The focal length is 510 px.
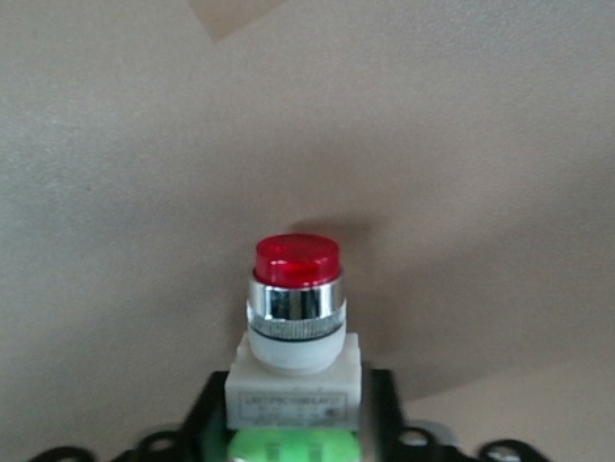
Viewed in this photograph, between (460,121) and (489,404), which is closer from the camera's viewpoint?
(460,121)

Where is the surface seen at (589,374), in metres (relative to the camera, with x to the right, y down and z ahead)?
(0.092, 0.047, 0.162)

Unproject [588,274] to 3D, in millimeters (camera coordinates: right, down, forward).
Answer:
(87, 14, 152)

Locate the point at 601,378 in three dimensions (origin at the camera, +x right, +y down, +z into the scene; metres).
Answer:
(0.096, 0.048, 0.162)

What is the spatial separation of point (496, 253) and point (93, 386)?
13.7 centimetres

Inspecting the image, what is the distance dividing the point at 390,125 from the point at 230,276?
0.218 feet

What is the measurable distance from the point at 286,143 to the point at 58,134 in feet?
0.216

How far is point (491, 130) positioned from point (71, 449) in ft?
0.435

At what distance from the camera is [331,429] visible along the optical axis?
0.464ft

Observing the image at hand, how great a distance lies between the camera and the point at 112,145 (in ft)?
0.488

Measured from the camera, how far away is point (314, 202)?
15.0cm

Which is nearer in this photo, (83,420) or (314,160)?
(314,160)

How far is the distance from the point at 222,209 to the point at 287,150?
0.027m

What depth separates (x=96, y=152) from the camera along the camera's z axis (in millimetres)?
150

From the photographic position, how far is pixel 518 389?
0.165 metres

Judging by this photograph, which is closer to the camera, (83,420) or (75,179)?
(75,179)

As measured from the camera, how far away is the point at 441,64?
0.137 m

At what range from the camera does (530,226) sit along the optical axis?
0.149m

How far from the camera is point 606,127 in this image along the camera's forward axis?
139mm

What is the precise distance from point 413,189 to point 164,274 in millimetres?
80

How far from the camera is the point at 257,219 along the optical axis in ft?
0.502
